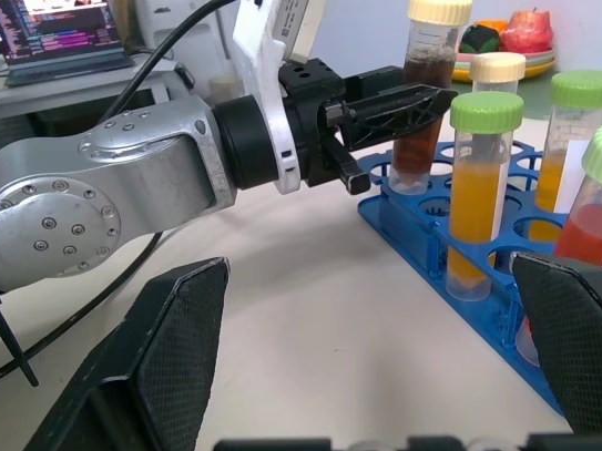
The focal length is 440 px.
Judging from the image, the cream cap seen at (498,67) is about 3.5 cm long.
